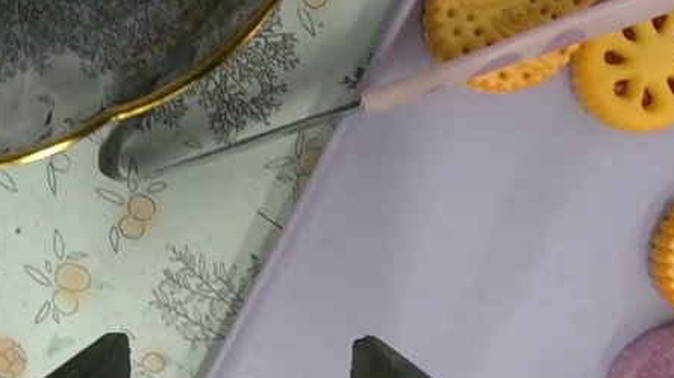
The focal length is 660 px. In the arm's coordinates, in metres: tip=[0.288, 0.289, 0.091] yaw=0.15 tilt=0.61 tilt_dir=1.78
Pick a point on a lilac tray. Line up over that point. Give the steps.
Lilac tray: at (465, 241)
Spot straight below the gripper: (252, 259)
Gap right in the image ~ 0.073 m
Gap up in the image ~ 0.007 m
Image right, in the arm's axes = (cos(yaw), sin(yaw)) = (cos(0.15), sin(0.15)) = (0.989, 0.149)
Image up, in the arm's axes = (-sin(yaw), cos(yaw)) = (-0.149, 0.989)
Move = gap right * image right + gap up * image up = 0.073 * (0.989, 0.149) + 0.007 * (-0.149, 0.989) = (0.071, 0.018) m
Target = tip + move = (0.288, 0.289) + (0.071, 0.018) = (0.359, 0.307) m
Length of the move = sqrt(0.071**2 + 0.018**2) = 0.073 m
Lined up before the move (within 0.02 m)? 0.073 >= 0.02, so no
